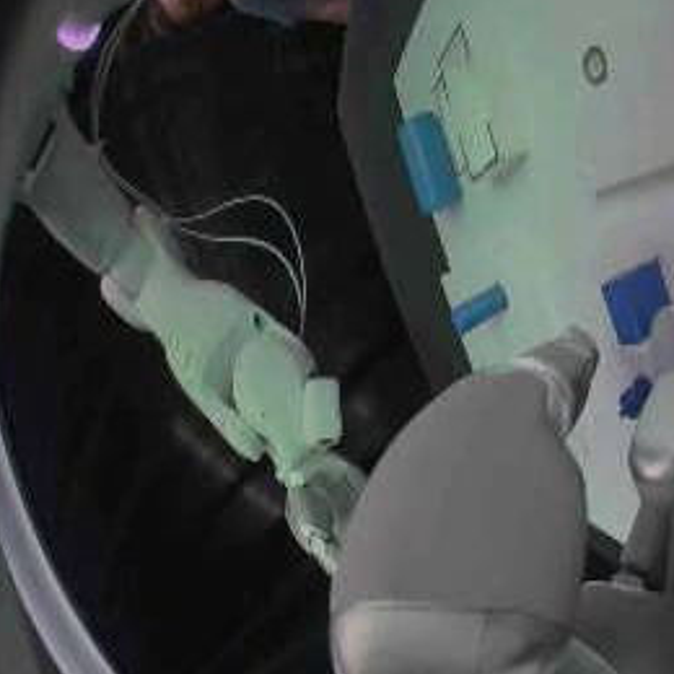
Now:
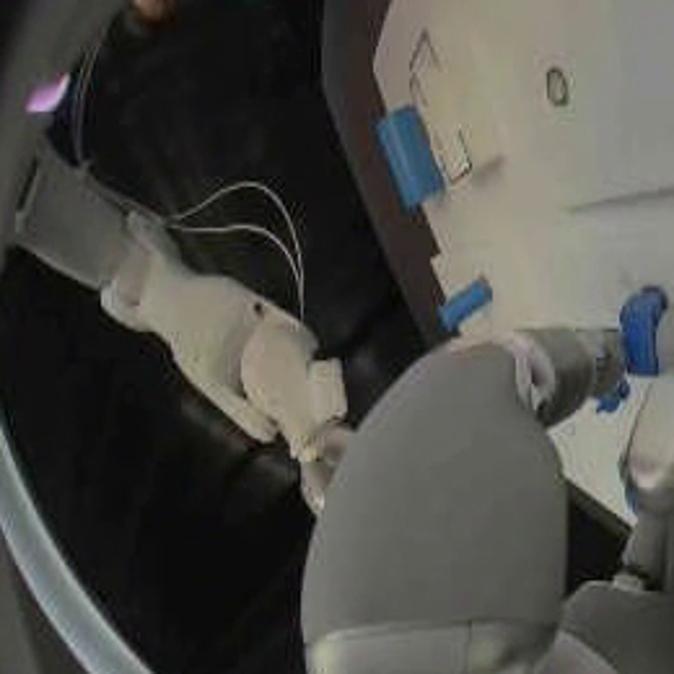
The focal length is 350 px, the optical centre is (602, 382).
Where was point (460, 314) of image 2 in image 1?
[471, 321]
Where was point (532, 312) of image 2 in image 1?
[549, 316]
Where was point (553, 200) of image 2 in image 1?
[582, 188]
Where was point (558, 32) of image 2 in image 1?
[599, 13]
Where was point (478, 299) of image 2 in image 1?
[491, 307]
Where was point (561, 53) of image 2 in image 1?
[601, 32]
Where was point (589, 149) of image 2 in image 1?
[627, 124]
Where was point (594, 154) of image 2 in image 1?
[632, 129]
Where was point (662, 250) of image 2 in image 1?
out of view
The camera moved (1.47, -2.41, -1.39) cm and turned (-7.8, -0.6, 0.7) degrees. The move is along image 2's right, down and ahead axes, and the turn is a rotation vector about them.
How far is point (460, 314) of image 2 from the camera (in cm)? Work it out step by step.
Same point in image 1: (471, 321)
Lens distortion: too large to triangulate
Depth ≈ 22.7 cm
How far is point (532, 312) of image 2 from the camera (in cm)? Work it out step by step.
Same point in image 1: (549, 316)
Lens distortion: too large to triangulate
Depth ≈ 22.4 cm
